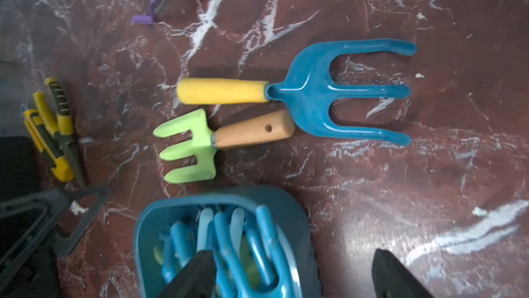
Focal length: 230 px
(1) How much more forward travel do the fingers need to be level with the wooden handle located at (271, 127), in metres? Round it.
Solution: 0.11 metres
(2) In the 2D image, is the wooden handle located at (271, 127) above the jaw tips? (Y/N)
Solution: Y
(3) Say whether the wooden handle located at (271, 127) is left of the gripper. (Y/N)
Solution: Y
